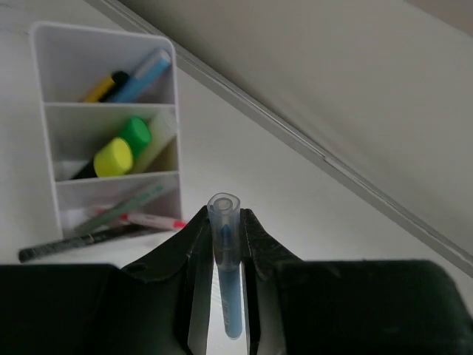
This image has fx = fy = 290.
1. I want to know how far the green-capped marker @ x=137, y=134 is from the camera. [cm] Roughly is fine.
23 centimetres
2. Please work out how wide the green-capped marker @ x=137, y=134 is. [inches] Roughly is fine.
1 inch
